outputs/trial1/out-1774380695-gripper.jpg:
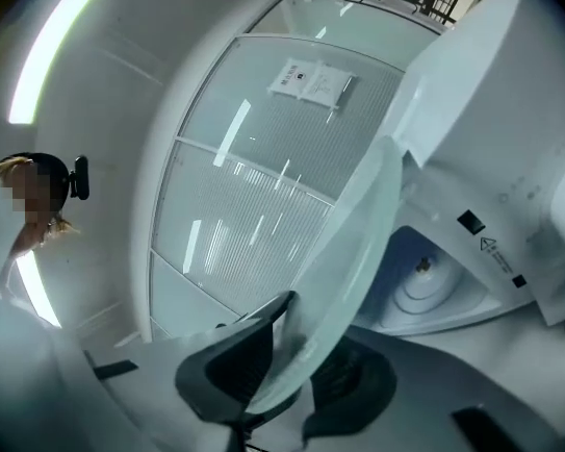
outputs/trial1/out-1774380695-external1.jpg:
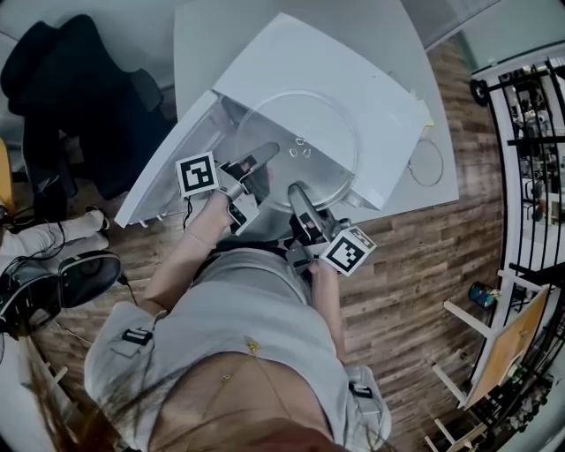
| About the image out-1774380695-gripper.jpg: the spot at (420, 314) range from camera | 19.1 cm. |
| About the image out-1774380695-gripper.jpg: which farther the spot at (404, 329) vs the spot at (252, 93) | The spot at (252, 93). |
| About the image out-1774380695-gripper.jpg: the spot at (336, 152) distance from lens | 82.1 cm. |
